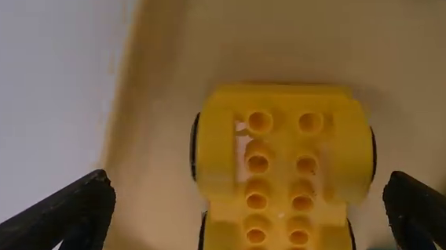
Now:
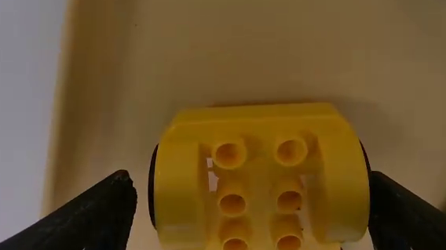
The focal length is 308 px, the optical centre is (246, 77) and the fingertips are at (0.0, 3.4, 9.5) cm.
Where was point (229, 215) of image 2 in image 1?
[254, 172]
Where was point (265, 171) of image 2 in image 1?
[287, 138]
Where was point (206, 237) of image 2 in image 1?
[234, 191]
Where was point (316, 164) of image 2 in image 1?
[330, 135]
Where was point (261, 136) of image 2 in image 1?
[286, 109]
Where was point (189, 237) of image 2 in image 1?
[220, 190]
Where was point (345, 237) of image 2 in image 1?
[349, 199]
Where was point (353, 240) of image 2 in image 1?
[357, 202]
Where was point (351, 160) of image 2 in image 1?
[358, 132]
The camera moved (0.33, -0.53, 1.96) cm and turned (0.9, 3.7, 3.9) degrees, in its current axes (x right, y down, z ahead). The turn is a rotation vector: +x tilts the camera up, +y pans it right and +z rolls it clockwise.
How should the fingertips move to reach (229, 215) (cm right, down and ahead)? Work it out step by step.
Same point in image 1: (254, 172)
Lens distortion: small
Without the rotation = (254, 172) rotated by (-0.9, -3.7, -3.9) degrees = (241, 177)
Disparity in y = 177 - 215 = -38 px
Pixels from centre = 177 - 77 = 100 px
Depth = (focal length * move down - pixels from centre * move ahead) / disparity = (308 * (-0.53) - 100 * 1.96) / (-38) = (-163.24 - 196) / (-38) = -359.24 / (-38) = 9.5 cm
Right of the camera = (x - centre x) * depth / focal length = (229 - 246) * 9.5 / 308 = -0.5 cm
Down from the camera = (y - centre y) * depth / focal length = (215 - 77) * 9.5 / 308 = 4.3 cm
From the fingertips = (right, down, depth) - fingertips = (-0.5, 4.3, 9.5) - (0.0, 3.4, 9.5) = (-0.5, 0.9, 0.0) cm
Between the fingers? yes
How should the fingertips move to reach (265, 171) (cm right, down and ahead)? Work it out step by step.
Same point in image 1: (287, 138)
Lens distortion: small
Without the rotation = (287, 138) rotated by (-0.9, -3.7, -3.9) degrees = (271, 140)
Disparity in y = 140 - 171 = -31 px
Pixels from centre = 140 - 77 = 63 px
Depth = (focal length * move down - pixels from centre * move ahead) / disparity = (308 * (-0.53) - 63 * 1.96) / (-31) = (-163.24 - 123.48) / (-31) = -286.72 / (-31) = 9.2 cm
Right of the camera = (x - centre x) * depth / focal length = (265 - 246) * 9.2 / 308 = 0.6 cm
Down from the camera = (y - centre y) * depth / focal length = (171 - 77) * 9.2 / 308 = 2.8 cm
From the fingertips = (right, down, depth) - fingertips = (0.6, 2.8, 9.2) - (0.0, 3.4, 9.5) = (0.6, -0.6, -0.3) cm
Between the fingers? yes
